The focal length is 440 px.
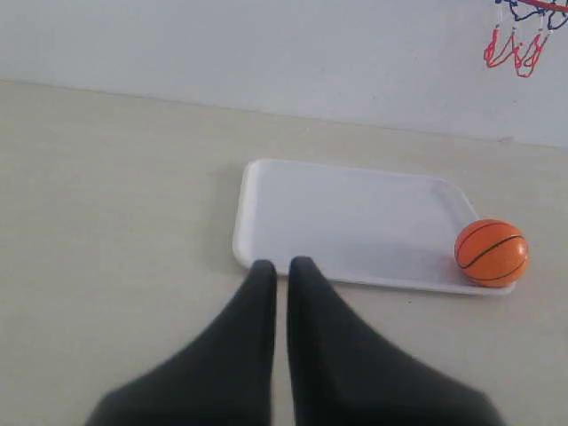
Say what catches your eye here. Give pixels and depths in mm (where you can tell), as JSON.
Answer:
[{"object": "ball", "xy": [492, 253], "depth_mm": 370}, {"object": "net", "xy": [519, 39]}, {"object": "tray", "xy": [346, 222], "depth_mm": 461}]

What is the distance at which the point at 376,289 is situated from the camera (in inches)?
15.10

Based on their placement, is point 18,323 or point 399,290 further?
point 399,290

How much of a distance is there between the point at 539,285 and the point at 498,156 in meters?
0.28

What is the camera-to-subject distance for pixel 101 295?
1.127 ft

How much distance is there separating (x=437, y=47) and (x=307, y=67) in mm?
184

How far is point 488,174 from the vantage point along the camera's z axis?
23.44 inches

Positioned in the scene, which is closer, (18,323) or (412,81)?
(18,323)

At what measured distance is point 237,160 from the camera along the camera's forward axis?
550 millimetres

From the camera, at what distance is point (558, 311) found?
386 millimetres

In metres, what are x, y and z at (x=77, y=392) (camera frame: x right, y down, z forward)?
(-0.128, 0.125, 0.277)

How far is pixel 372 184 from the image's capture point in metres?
0.53

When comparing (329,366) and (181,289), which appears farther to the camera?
(181,289)

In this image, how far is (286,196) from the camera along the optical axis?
0.49 metres

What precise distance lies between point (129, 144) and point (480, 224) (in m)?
0.41

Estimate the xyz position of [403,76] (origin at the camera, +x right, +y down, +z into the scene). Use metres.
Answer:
(0.178, -0.171, 0.645)

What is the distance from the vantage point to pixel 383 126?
0.69 meters

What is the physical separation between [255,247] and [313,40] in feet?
1.14
